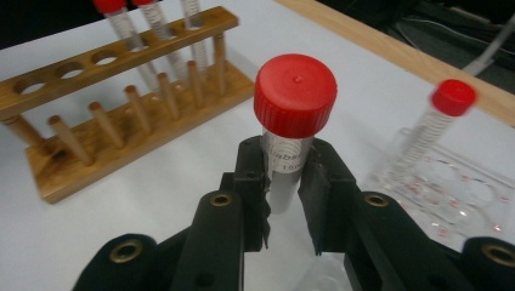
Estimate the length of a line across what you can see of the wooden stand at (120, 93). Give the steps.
True size ≈ 21.1 cm
Edges: (27, 142), (222, 40)
Size in pixels = √((222 - 27)² + (142 - 40)²) = 220 px
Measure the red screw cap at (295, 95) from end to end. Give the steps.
True size ≈ 1.7 cm
Edges: (295, 55), (295, 137)
Size in pixels = 137 - 55 = 82 px
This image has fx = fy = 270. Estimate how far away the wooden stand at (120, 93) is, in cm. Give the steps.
Depth = focal length × true size / size in pixels = 270 × 21.1 / 220 = 25.9 cm
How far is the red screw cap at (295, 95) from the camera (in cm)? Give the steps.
Depth = focal length × true size / size in pixels = 270 × 1.7 / 82 = 5.6 cm
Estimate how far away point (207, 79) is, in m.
0.32
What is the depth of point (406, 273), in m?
0.05
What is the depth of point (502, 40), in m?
1.26
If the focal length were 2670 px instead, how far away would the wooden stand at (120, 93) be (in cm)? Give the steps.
Depth = focal length × true size / size in pixels = 2670 × 21.1 / 220 = 256.1 cm
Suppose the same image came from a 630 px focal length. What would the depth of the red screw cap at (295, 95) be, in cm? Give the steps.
Depth = focal length × true size / size in pixels = 630 × 1.7 / 82 = 13.1 cm
